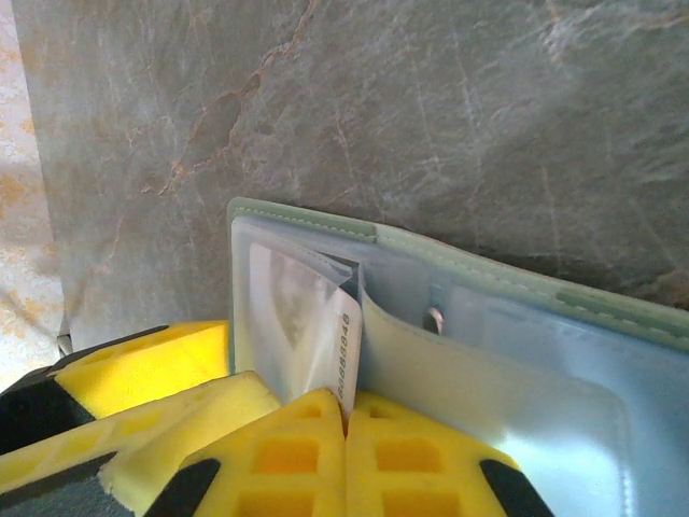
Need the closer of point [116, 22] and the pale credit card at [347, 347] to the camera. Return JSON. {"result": "pale credit card at [347, 347]"}
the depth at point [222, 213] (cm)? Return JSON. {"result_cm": 15.1}
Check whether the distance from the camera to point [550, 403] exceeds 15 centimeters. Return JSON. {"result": false}
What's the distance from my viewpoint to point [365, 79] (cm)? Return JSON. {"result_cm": 9.3}
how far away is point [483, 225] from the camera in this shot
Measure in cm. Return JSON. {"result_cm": 7.8}
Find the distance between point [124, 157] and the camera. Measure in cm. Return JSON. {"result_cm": 22.0}
